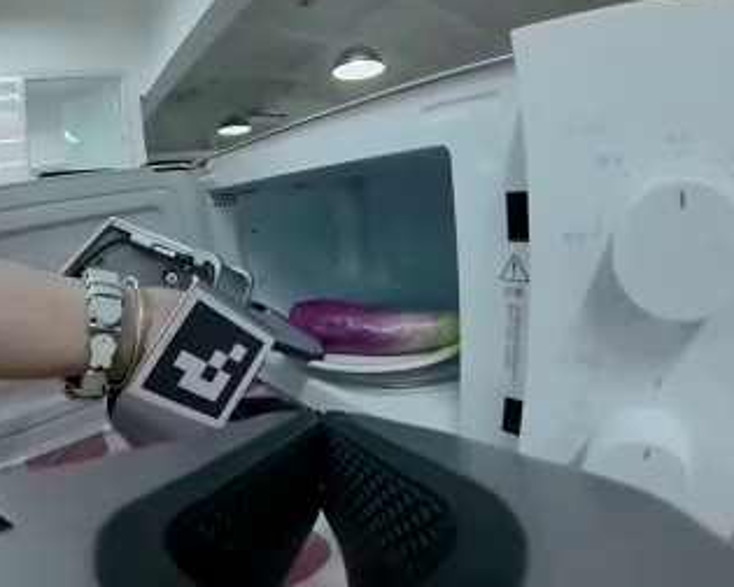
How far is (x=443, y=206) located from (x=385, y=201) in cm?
9.4

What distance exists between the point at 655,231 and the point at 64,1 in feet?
13.32

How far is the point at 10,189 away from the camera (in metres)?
0.20

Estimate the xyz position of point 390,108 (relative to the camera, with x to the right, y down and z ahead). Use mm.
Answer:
(14, -99, 174)

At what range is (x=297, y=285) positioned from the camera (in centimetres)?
47.3

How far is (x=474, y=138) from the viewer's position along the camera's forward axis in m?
0.15

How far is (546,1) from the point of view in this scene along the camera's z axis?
310.7 cm

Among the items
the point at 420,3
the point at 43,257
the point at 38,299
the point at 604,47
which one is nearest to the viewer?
the point at 604,47

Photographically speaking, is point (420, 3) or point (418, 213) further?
point (420, 3)

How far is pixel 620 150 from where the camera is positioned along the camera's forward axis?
9.0 cm

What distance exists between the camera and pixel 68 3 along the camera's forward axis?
1.81m

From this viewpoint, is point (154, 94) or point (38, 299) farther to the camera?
point (154, 94)

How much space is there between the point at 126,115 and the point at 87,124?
445 millimetres

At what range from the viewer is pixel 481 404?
18.7 centimetres

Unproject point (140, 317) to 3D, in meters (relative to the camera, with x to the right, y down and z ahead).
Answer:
(-0.105, 0.014, 0.147)

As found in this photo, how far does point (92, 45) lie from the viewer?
2098 mm

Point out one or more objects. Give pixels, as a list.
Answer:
- eggplant (373, 329)

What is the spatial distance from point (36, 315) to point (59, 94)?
3.85m
